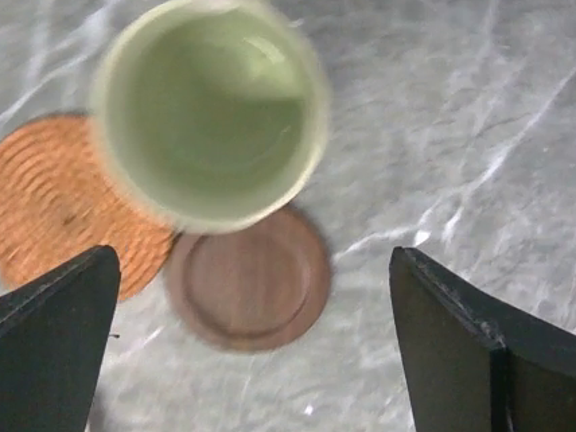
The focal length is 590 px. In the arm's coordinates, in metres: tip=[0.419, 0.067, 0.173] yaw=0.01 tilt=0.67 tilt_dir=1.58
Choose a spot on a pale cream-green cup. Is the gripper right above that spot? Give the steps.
Pale cream-green cup: at (213, 113)
Where the gripper would land: (263, 189)
Offset right in the picture ≈ -0.029 m
Offset up in the picture ≈ 0.023 m
Picture right, in the arm's axes = (cos(yaw), sin(yaw)) = (cos(0.01), sin(0.01)) = (1.000, 0.010)
Picture up, in the arm's axes = (-sin(yaw), cos(yaw)) = (-0.010, 1.000)
Move = offset right × picture right + offset up × picture up = -0.029 × (1.000, 0.010) + 0.023 × (-0.010, 1.000) = (-0.029, 0.023) m
New position = tip + move = (0.419, 0.067) + (-0.029, 0.023) = (0.390, 0.090) m
Length of the move = √((-0.029)² + 0.023²) = 0.037 m
Lined up (within 0.02 m)? 0.037 ≥ 0.02, so no
